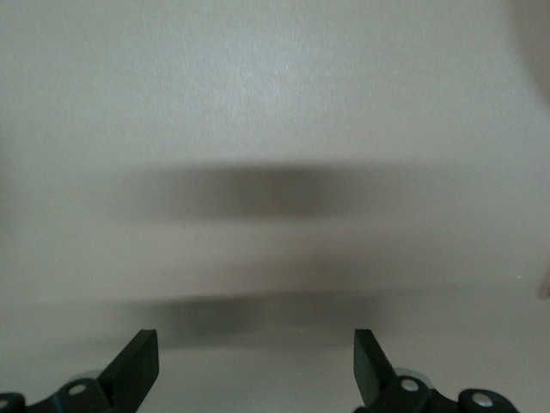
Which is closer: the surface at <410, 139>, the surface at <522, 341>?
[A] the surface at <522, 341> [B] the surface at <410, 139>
B
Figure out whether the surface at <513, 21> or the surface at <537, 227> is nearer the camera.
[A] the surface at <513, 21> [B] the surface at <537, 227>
A
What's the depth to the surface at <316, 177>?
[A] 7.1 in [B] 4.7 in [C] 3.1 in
A
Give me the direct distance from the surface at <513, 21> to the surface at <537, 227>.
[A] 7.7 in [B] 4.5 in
B
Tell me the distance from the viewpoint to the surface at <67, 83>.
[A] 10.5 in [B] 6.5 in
B
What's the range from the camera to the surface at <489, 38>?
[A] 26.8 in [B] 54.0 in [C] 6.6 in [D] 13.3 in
C
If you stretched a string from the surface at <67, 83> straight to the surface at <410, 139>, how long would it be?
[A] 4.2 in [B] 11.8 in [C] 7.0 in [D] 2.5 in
C
